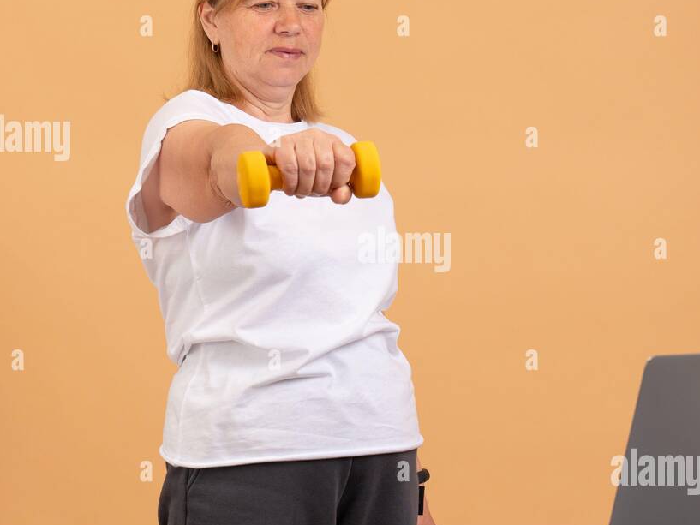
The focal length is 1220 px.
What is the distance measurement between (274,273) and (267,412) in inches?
6.1

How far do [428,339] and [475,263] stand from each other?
0.69 feet

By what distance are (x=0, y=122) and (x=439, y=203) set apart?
1.02 metres

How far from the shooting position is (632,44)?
2.88 meters

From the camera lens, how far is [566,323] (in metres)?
2.87

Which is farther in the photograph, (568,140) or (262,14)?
(568,140)

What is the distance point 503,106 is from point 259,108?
1417 mm

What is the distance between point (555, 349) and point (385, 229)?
1.46 meters

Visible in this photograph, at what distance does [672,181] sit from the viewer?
2.88 m

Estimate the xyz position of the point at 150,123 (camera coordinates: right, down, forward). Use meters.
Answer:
(-0.22, -0.16, 1.38)

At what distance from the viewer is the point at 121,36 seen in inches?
112

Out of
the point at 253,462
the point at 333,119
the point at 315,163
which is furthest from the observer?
the point at 333,119

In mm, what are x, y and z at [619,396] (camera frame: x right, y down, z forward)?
(643, 319, 2880)

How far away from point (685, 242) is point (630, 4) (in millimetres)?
581

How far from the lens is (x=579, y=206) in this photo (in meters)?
2.87

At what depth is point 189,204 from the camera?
4.16ft

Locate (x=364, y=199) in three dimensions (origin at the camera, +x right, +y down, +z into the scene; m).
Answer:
(0.02, -0.08, 1.49)

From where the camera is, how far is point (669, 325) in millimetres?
2874

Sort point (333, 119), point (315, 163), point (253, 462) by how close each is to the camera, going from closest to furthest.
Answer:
point (315, 163)
point (253, 462)
point (333, 119)

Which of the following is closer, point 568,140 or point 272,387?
point 272,387

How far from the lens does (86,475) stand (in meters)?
2.84

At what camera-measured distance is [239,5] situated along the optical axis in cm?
148

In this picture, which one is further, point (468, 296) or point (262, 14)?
point (468, 296)
